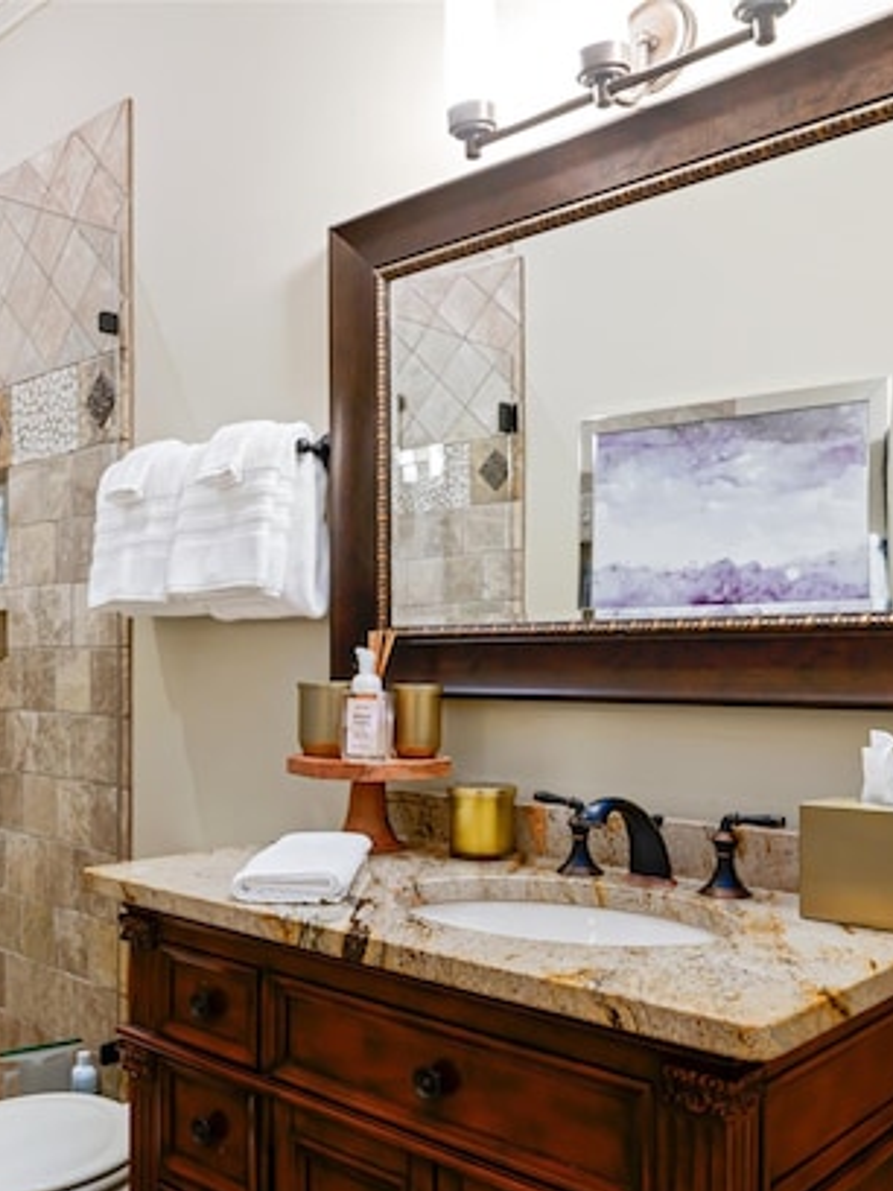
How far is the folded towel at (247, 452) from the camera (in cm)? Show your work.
Endpoints: (201, 455), (315, 442)
Real size ≈ 20.8 cm
Size in the image = √((315 − 201)² + (455 − 442)²) = 115 px
Focal length ≈ 1110 px
Depth = focal length × real size / size in the image = 1110 × 20.8 / 115 = 200.8 cm
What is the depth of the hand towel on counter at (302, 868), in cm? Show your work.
Endpoints: (239, 869), (361, 869)
Real size ≈ 16.0 cm
Size in the image = 361 − 239 = 122 px
Depth = focal length × real size / size in the image = 1110 × 16.0 / 122 = 145.6 cm
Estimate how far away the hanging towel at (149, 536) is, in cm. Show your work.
Endpoints: (153, 441), (120, 612)
Real size ≈ 34.4 cm
Size in the image = √((153 − 120)² + (612 − 441)²) = 174 px
Depth = focal length × real size / size in the image = 1110 × 34.4 / 174 = 219.4 cm
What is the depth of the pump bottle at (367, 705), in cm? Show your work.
Endpoints: (367, 647), (367, 762)
Real size ≈ 18.2 cm
Size in the image = 762 − 647 = 115 px
Depth = focal length × real size / size in the image = 1110 × 18.2 / 115 = 175.7 cm
